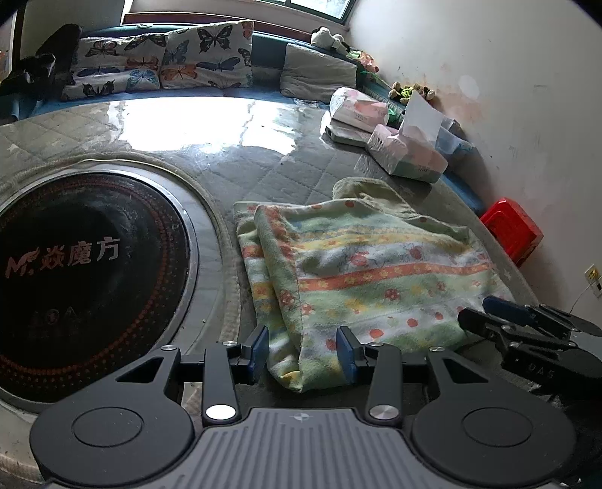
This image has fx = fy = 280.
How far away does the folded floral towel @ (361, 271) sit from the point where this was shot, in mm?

210 mm

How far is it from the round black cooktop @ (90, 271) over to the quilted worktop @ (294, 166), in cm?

25.2 cm

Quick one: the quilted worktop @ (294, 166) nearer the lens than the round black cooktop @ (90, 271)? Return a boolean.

false

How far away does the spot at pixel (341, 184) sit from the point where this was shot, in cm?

29.8 cm

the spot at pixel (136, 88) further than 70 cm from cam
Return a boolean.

true

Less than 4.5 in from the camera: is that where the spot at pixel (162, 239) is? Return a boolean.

false

